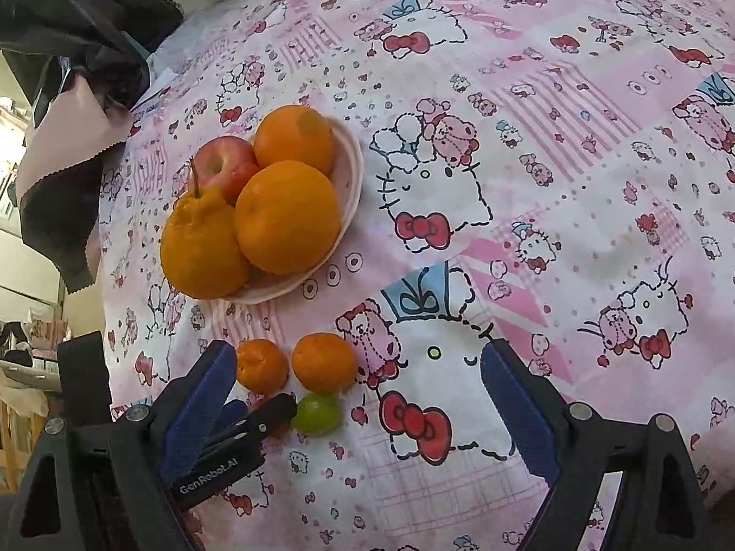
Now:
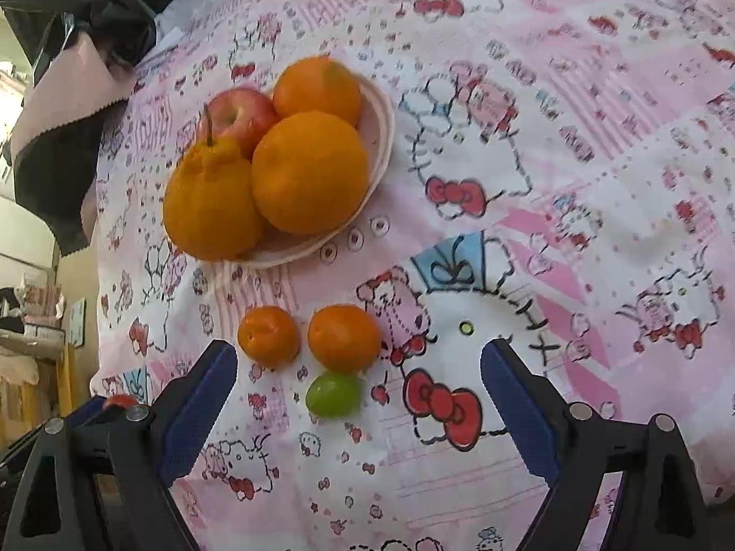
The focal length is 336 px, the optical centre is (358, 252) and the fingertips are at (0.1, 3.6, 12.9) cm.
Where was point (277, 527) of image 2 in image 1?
[273, 541]
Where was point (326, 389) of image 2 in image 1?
[310, 409]
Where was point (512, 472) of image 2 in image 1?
[481, 483]
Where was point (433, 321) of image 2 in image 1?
[403, 347]
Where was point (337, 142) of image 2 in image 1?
[310, 190]
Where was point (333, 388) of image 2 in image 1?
[316, 408]
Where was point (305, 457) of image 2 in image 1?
[295, 474]
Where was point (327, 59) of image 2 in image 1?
[303, 107]
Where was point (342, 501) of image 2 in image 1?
[328, 513]
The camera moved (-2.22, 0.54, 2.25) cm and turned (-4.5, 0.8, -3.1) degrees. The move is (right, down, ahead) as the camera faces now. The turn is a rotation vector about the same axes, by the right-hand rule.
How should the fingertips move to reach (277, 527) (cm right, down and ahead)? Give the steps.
Match in image 1: (273, 541)
Lens distortion: too large to triangulate
Depth by eye ~ 18.4 cm
Right of the camera ~ -6.1 cm
Down from the camera ~ 20.8 cm
Offset = (right, down, depth) - fingertips = (-6.1, 20.8, 18.4) - (0.1, 3.6, 12.9) = (-6.2, 17.2, 5.5) cm
Between the fingers? no
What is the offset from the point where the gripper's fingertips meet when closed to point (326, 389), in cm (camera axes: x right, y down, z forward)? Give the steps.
Match in image 1: (310, 409)
Lens distortion: too large to triangulate
Depth by eye ~ 19.4 cm
Right of the camera ~ -2.0 cm
Down from the camera ~ 8.4 cm
Offset = (right, down, depth) - fingertips = (-2.0, 8.4, 19.4) - (0.1, 3.6, 12.9) = (-2.1, 4.8, 6.5) cm
Between the fingers? no
